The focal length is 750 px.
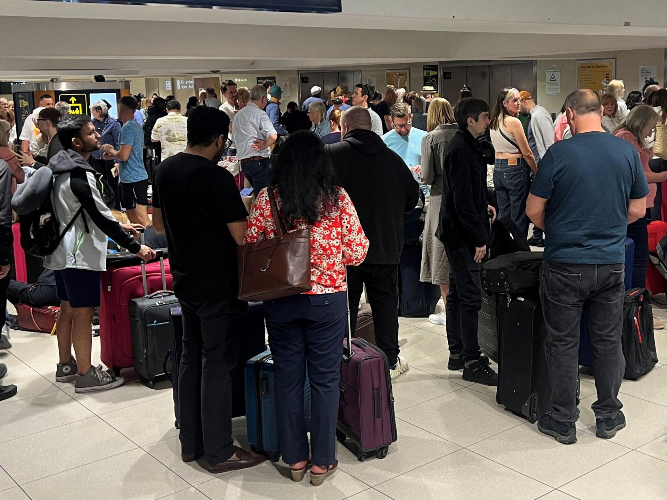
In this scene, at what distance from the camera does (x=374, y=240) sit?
402cm

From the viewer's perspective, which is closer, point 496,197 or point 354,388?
point 354,388

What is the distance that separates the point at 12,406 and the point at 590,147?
346 cm

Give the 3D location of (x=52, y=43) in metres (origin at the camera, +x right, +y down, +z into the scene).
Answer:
(-2.04, -1.50, 5.37)

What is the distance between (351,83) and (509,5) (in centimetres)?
1156

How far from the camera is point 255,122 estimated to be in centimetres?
798

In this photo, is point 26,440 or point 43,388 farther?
point 43,388

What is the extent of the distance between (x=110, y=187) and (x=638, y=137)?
685cm

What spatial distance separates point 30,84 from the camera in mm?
14066

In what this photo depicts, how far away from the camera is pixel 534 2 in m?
5.76

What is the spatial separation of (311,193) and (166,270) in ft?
6.44

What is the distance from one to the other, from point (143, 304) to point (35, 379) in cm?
103

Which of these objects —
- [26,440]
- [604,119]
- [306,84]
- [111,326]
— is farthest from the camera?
[306,84]

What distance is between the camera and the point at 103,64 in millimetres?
8444

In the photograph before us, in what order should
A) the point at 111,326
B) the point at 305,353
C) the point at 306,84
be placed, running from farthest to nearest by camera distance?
the point at 306,84
the point at 111,326
the point at 305,353

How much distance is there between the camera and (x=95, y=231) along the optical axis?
4.27 metres

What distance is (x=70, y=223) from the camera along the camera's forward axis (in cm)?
422

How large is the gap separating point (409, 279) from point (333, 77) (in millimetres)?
12255

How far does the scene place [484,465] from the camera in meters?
3.48

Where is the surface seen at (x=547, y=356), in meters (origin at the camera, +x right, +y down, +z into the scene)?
(1.04, 0.52, 3.73)

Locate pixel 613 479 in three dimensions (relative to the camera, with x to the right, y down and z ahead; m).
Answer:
(1.21, 0.99, 3.32)

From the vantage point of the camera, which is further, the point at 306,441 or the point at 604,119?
the point at 604,119

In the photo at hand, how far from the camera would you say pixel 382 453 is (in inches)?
141
